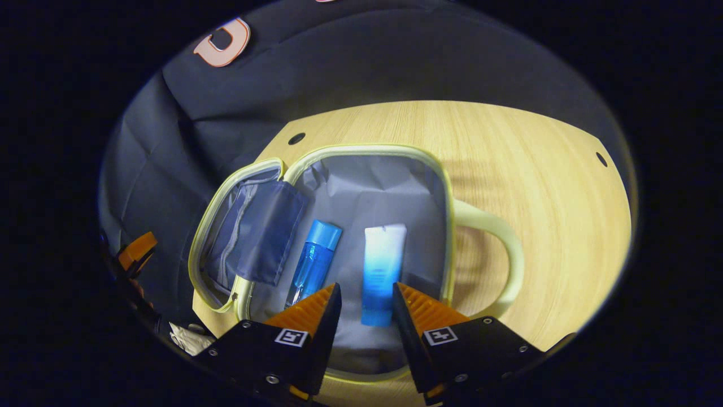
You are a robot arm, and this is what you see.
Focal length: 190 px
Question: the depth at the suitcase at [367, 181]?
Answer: 252 millimeters

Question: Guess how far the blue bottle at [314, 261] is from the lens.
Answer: 195 millimeters

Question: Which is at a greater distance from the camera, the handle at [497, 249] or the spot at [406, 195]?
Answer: The spot at [406, 195]

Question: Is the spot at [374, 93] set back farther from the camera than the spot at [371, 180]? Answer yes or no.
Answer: Yes

